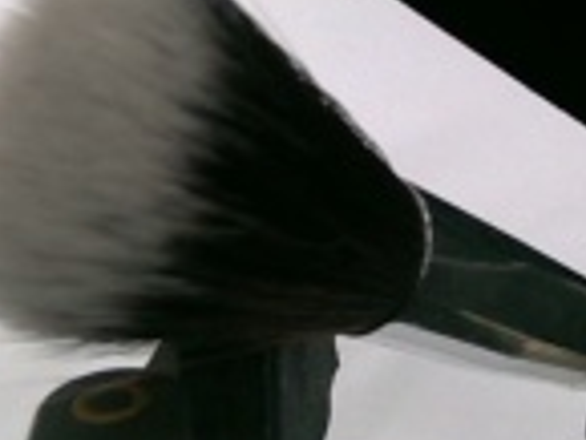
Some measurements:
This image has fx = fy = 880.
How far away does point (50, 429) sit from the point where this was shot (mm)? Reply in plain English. 72 millimeters from the camera.
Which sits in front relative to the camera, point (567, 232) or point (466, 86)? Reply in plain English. point (567, 232)
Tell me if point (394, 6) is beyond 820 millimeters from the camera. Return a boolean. false
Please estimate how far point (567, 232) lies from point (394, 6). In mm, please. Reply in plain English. ~203 millimeters
